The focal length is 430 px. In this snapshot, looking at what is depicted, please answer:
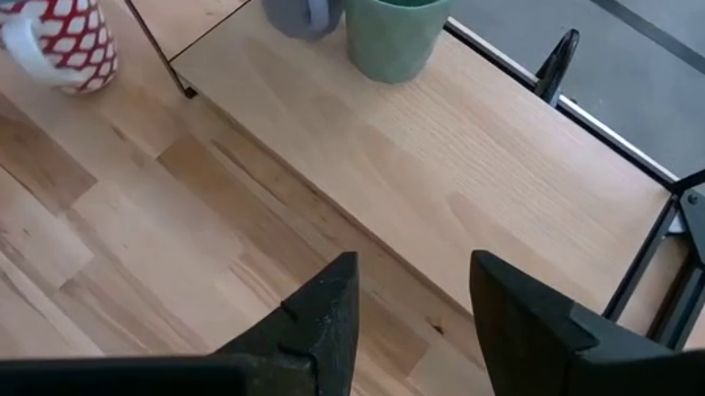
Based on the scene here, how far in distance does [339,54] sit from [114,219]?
24.0 cm

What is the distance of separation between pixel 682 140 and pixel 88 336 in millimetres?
1732

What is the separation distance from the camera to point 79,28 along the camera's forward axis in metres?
0.338

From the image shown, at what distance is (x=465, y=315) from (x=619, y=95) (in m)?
1.457

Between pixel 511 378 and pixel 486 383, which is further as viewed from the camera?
pixel 486 383

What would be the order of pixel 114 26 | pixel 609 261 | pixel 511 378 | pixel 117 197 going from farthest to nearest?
pixel 114 26, pixel 117 197, pixel 609 261, pixel 511 378

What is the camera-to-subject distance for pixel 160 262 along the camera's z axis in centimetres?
36.1

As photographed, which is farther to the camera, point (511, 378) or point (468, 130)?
point (468, 130)

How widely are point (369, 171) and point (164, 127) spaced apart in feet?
0.655

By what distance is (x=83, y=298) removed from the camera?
34.8 cm

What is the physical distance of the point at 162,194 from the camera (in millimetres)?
380

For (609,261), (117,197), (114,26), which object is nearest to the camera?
(609,261)

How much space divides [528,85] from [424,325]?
0.842 ft

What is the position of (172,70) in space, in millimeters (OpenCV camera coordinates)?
(-156, -112, 379)

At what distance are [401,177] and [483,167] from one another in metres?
0.071

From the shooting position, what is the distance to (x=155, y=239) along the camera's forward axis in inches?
14.44

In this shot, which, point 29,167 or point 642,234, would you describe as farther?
point 29,167

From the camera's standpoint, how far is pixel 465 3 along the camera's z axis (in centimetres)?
156.4

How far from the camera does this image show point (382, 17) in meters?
0.292

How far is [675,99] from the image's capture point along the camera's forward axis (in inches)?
57.04

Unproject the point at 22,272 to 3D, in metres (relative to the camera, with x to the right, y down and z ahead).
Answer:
(-0.262, 0.059, 0.353)

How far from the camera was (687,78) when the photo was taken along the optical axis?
4.864 ft

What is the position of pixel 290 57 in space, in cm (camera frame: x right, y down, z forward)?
(-5.4, -12.5, 38.1)
